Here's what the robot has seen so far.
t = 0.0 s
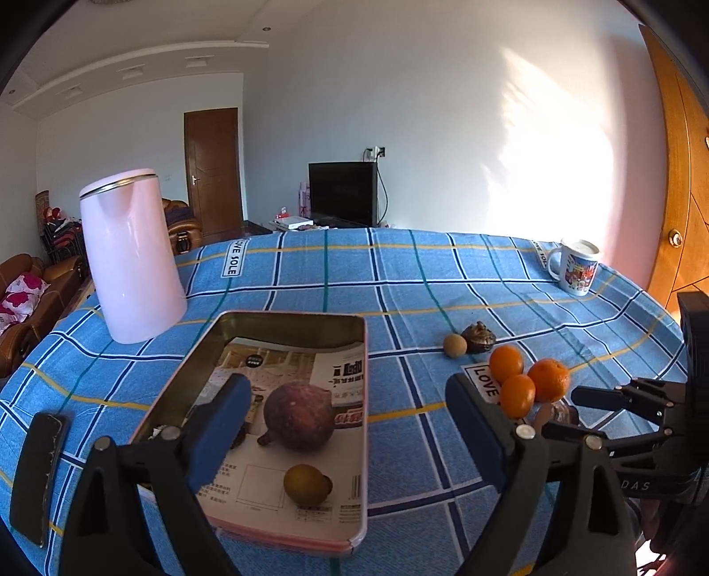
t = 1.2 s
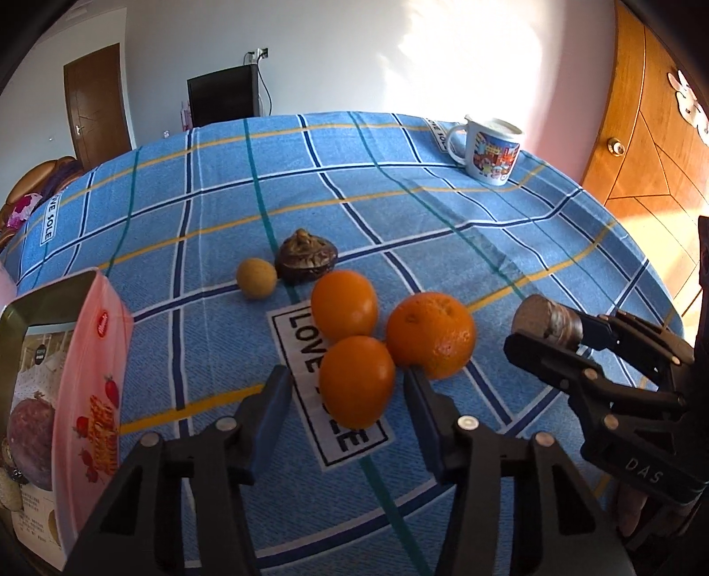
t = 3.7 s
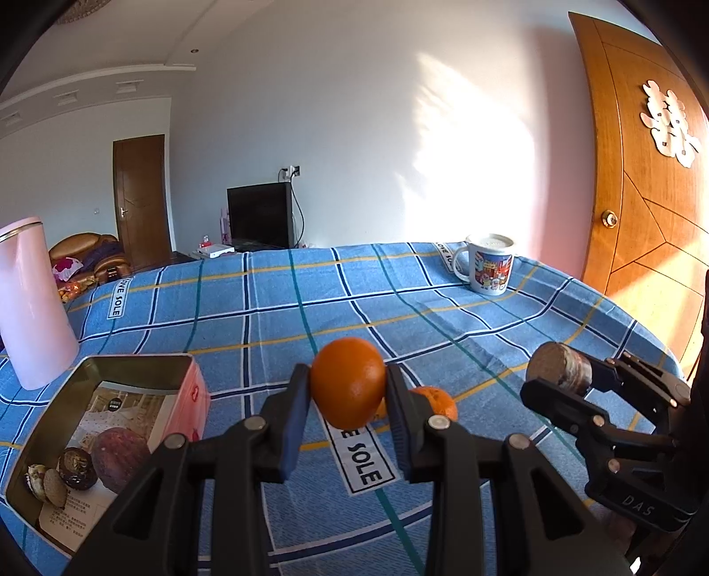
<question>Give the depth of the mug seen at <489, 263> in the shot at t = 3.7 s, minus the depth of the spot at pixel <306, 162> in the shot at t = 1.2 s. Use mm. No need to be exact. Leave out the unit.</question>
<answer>121</answer>
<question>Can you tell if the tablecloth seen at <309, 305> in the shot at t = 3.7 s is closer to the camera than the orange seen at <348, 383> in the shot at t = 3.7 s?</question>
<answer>No</answer>
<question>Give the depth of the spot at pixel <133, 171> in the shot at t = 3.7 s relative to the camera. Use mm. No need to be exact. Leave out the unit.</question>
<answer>2727</answer>
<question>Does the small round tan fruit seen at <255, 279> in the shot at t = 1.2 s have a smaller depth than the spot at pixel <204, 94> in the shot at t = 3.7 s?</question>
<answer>Yes</answer>
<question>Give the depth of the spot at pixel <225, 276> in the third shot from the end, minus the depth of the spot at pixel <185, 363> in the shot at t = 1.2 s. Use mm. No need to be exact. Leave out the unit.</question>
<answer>284</answer>
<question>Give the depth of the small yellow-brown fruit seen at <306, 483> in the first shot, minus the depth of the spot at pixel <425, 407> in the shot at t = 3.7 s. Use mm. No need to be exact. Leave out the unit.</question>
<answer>45</answer>
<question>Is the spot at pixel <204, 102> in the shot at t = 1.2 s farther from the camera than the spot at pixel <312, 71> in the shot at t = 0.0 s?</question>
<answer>No</answer>
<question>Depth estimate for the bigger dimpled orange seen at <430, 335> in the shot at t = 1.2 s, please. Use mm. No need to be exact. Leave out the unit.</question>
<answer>118</answer>
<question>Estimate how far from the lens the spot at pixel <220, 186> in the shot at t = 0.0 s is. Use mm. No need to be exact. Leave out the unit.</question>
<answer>3682</answer>
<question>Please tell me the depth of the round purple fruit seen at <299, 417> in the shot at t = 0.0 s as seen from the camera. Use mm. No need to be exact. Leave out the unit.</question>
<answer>154</answer>
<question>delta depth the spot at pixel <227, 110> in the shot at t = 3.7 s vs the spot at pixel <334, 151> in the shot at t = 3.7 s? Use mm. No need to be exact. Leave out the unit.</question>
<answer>505</answer>
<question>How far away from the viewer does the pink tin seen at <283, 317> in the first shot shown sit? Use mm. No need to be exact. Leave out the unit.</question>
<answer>262</answer>
